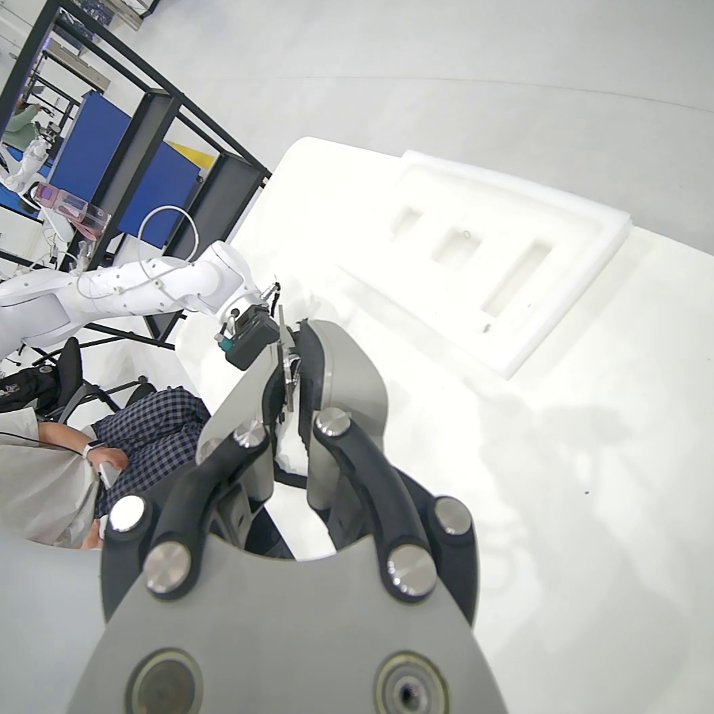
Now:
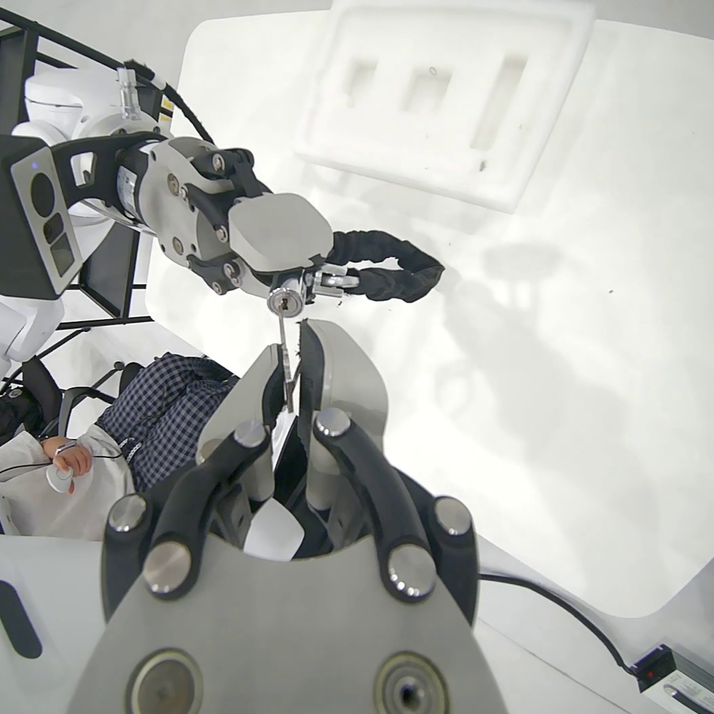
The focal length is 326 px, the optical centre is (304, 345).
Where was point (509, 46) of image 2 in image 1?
[539, 232]
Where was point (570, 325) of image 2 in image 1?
[536, 511]
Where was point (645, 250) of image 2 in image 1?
[631, 462]
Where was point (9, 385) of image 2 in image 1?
[45, 360]
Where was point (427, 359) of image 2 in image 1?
hidden
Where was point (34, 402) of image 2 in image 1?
[57, 383]
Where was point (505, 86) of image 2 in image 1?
[526, 265]
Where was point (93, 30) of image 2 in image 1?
[239, 107]
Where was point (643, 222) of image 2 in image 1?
[635, 432]
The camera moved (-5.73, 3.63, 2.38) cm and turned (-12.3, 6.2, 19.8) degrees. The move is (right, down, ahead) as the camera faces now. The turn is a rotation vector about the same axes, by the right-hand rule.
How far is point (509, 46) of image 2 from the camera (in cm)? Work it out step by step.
Same point in image 1: (539, 232)
Lens distortion: too large to triangulate
Estimated depth ≈ 30.9 cm
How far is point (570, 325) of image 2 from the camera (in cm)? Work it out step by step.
Same point in image 1: (536, 511)
Lens distortion: too large to triangulate
Estimated depth ≈ 34.2 cm
